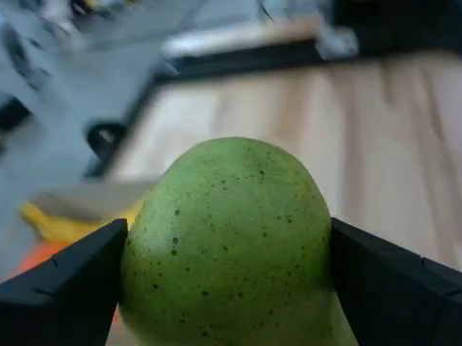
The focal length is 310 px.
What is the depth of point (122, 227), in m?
0.10
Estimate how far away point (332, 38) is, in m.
0.46
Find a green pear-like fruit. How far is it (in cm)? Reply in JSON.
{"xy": [227, 286], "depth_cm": 7.6}
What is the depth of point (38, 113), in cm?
285.0
